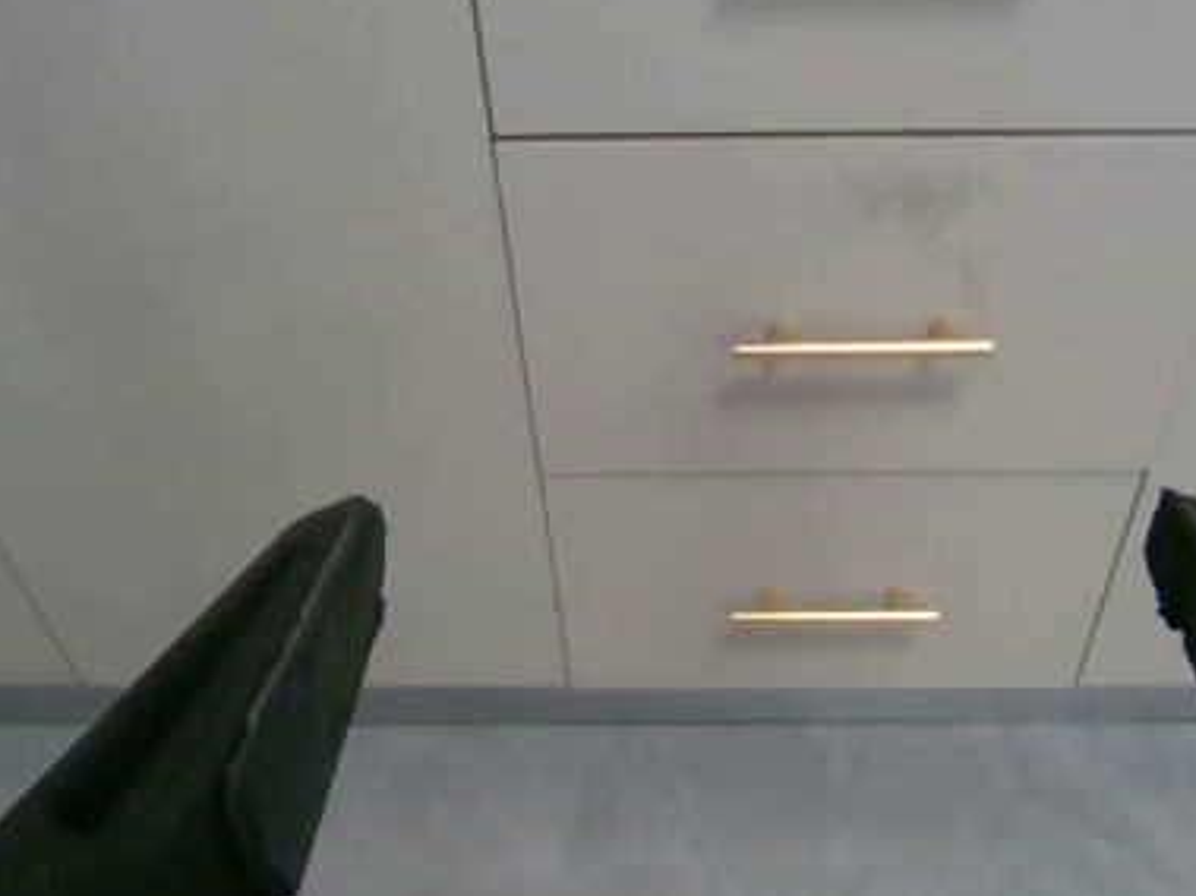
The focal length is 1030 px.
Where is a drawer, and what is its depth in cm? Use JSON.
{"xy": [992, 544], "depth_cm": 70.3}
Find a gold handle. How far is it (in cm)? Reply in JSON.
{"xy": [900, 610], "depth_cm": 74.7}
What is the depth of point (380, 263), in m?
0.559
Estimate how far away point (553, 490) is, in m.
0.670
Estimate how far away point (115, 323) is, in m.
0.583
